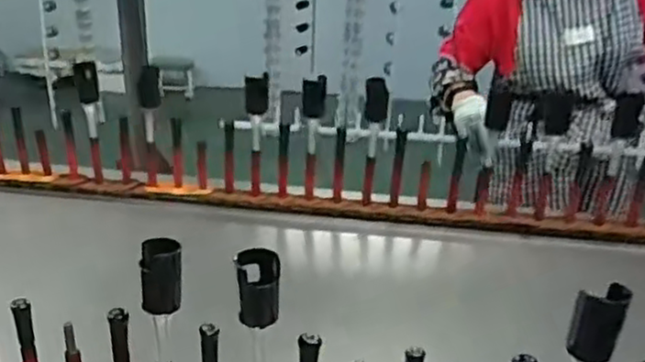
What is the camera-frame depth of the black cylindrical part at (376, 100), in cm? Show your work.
Opposite edges: (378, 76), (375, 124)
Actual span across the view ≈ 8.4 cm
Span in pixels = √((378 − 375)² + (124 − 76)²) = 48 px
Focal length ≈ 710 px
Depth = focal length × actual span ÷ span in pixels = 710 × 8.4 ÷ 48 = 124.2 cm
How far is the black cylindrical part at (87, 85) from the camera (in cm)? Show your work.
Opposite edges: (83, 61), (89, 105)
Actual span across the view ≈ 8.2 cm
Span in pixels = √((89 − 83)² + (105 − 61)²) = 44 px
Depth = focal length × actual span ÷ span in pixels = 710 × 8.2 ÷ 44 = 132.3 cm
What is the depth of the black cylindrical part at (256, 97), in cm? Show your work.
Opposite edges: (261, 75), (261, 117)
Actual span across the view ≈ 7.4 cm
Span in pixels = 117 − 75 = 42 px
Depth = focal length × actual span ÷ span in pixels = 710 × 7.4 ÷ 42 = 125.1 cm
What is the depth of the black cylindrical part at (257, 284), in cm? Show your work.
Opposite edges: (255, 247), (262, 329)
Actual span across the view ≈ 7.9 cm
Span in pixels = √((262 − 255)² + (329 − 247)²) = 82 px
Depth = focal length × actual span ÷ span in pixels = 710 × 7.9 ÷ 82 = 68.4 cm
